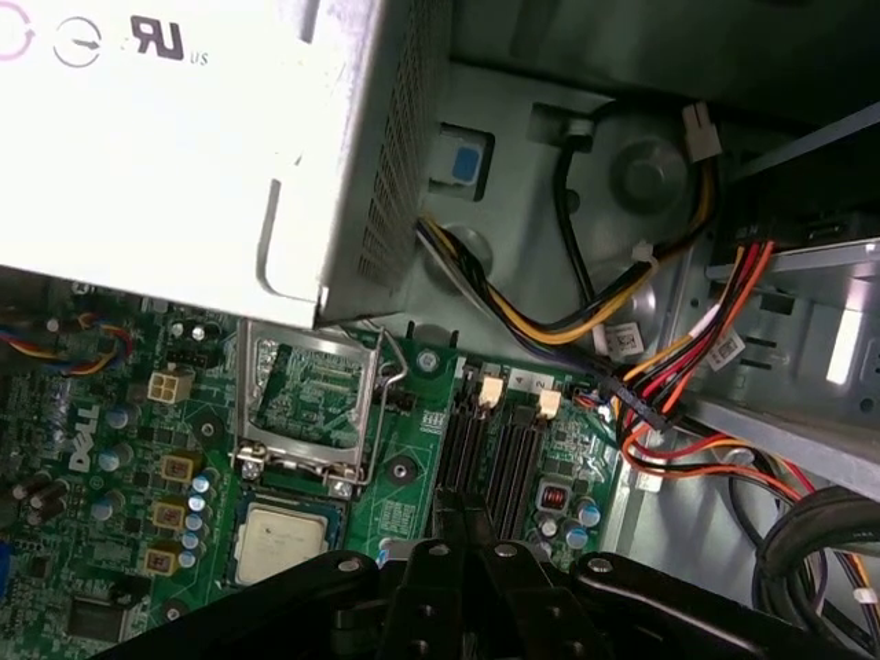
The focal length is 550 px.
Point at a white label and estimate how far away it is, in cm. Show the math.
Pixel: (729, 347)
Opposite edges: (709, 366), (739, 336)
Size in pixels = √((739 - 709)² + (366 - 336)²) = 42 px
Real size ≈ 1.3 cm
Depth = focal length · real size / size in pixels = 550 · 1.3 / 42 = 17.0 cm
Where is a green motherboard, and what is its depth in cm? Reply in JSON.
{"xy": [129, 509], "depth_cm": 21.0}
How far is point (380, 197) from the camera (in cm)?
9.0
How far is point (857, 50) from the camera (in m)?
0.149
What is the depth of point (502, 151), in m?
0.211
